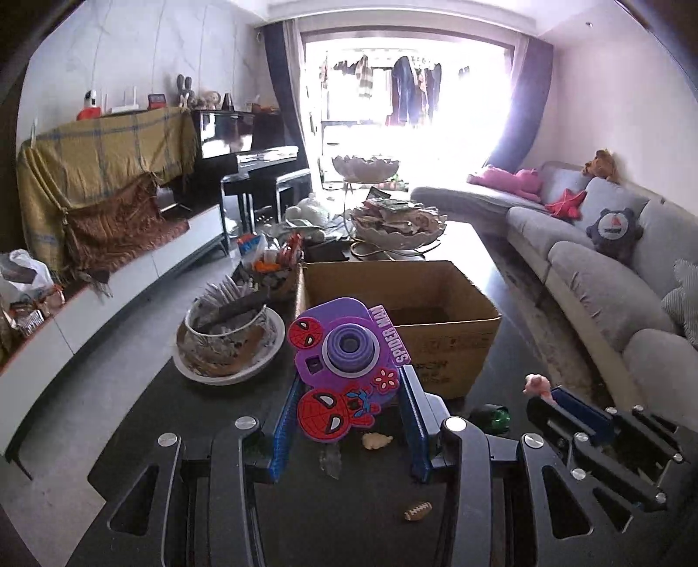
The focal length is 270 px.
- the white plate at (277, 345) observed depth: 16.8 inches
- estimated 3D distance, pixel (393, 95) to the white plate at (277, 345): 138.1 inches
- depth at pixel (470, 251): 32.6 inches
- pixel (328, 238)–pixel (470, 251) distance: 18.5 inches
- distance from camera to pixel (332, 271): 15.1 inches
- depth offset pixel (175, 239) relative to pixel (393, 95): -52.6 inches
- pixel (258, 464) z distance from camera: 2.5 inches
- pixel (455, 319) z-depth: 15.0 inches
